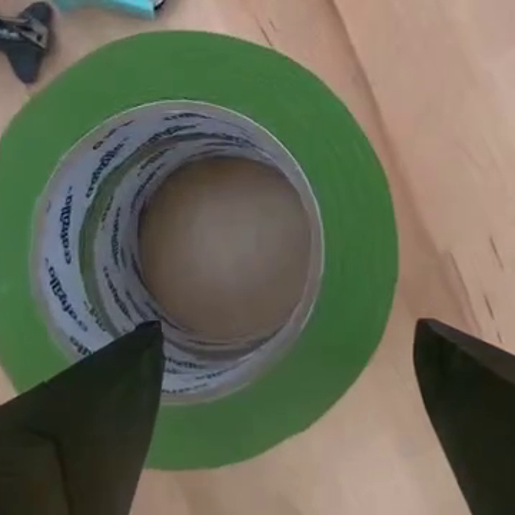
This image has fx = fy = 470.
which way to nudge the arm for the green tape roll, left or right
Left.
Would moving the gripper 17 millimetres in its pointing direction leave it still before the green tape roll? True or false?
True.
